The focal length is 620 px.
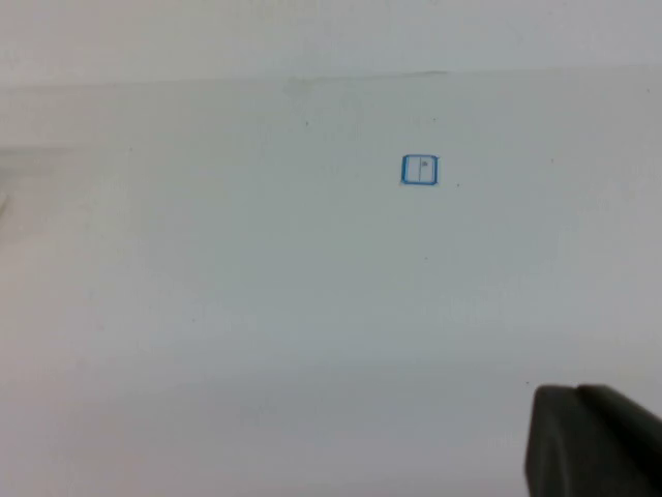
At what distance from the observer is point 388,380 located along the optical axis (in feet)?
1.11

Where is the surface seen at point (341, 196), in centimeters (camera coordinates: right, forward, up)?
(1.4, 45.5, 4.4)

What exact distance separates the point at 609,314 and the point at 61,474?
0.31 meters

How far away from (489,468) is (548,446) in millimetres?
216

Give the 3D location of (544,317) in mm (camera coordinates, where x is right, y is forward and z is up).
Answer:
(130, 370, -36)

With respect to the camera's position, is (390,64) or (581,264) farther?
(390,64)

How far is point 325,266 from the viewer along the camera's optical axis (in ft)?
1.32

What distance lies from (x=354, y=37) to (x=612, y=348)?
349mm

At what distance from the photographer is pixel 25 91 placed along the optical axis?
1.881 feet

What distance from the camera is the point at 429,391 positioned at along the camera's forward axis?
0.33 meters

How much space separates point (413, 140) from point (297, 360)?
235 millimetres

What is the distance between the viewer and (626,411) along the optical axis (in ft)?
0.33

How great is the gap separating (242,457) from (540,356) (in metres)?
0.17

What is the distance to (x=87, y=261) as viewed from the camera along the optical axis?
0.41m

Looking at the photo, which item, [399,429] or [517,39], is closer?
[399,429]

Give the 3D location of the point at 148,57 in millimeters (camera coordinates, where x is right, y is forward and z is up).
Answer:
(-158, 569, 180)

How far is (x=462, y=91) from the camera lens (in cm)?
56.0

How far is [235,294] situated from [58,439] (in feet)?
0.41

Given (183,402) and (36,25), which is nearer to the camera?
(183,402)

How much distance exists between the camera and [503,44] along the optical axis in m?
0.57

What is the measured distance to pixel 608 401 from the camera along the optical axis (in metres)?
0.10
